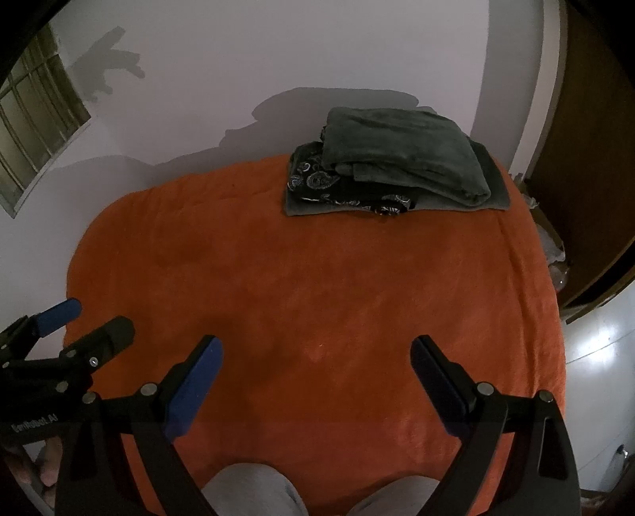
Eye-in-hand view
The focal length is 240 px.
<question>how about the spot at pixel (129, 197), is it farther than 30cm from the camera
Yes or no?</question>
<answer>Yes</answer>
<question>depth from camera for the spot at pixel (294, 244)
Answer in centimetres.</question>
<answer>The spot at pixel (294, 244) sits about 48.5cm away.</answer>
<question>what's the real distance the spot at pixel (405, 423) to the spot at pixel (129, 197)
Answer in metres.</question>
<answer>I'd say 1.015m.</answer>
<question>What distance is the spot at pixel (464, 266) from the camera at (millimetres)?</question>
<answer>Somewhere near 400mm.</answer>
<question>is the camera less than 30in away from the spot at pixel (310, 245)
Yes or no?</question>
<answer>Yes</answer>
